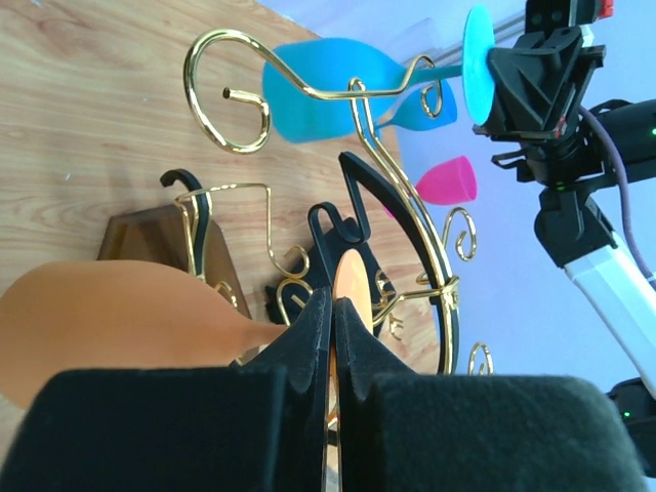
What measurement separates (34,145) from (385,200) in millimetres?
306

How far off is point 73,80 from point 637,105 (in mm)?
528

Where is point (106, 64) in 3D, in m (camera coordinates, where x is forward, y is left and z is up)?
(0.400, 0.231, 0.188)

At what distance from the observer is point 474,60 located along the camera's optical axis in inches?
10.22

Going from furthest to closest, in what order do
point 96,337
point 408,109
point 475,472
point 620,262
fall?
point 408,109 > point 620,262 > point 96,337 > point 475,472

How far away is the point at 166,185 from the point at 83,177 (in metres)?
0.077

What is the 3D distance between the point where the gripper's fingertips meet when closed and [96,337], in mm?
104

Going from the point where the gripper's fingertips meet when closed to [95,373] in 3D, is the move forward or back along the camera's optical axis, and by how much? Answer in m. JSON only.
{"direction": "back", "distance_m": 0.115}

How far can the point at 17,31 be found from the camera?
34.4 centimetres

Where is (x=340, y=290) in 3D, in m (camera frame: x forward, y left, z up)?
(0.150, -0.002, -0.015)

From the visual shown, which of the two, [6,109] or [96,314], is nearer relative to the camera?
[96,314]

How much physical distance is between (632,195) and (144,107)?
794 millimetres

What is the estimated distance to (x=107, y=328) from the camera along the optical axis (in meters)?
0.170

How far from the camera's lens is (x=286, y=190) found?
0.582 m

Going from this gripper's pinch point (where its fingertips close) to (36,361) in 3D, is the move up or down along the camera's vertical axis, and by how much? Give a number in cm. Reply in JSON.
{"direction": "down", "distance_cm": 3.0}

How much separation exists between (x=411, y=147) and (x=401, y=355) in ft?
1.590

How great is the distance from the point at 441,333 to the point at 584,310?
2.190ft

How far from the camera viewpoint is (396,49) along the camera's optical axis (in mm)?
830

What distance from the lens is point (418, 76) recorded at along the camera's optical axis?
0.299 metres

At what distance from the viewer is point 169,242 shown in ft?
1.308

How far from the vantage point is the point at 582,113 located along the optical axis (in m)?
0.377

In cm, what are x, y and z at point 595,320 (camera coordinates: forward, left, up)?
(75.9, -50.0, -13.6)

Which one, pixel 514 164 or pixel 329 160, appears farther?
pixel 329 160

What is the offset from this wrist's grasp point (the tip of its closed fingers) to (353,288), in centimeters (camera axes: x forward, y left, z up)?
(1.3, -0.8, 0.3)

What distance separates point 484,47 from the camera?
0.899ft

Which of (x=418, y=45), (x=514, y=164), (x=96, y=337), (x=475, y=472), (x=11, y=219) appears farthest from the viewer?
(x=418, y=45)

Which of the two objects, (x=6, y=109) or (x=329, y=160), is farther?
(x=329, y=160)
